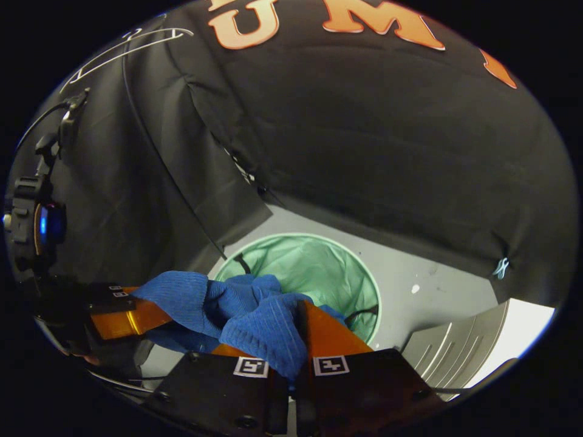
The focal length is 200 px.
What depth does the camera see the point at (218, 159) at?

It's about 0.763 m away.

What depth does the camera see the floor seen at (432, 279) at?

It's about 0.776 m away.

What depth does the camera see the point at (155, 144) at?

It's about 0.619 m away.

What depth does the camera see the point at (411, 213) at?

It's about 0.701 m away.

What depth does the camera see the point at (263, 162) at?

It's about 0.831 m away.

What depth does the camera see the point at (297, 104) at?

It's about 0.560 m away.

